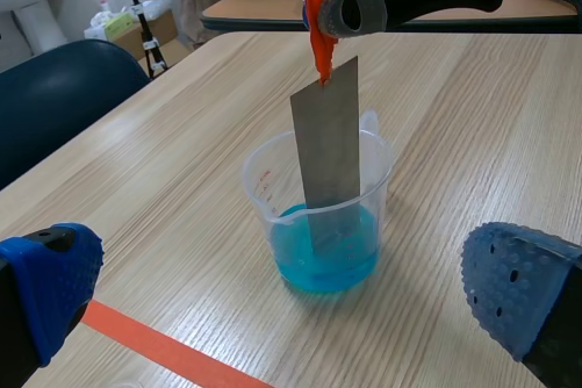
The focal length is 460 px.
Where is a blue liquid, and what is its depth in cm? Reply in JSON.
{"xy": [347, 260], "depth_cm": 29.2}
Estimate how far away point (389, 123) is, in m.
0.46
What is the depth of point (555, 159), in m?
0.37
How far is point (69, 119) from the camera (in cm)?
62.7
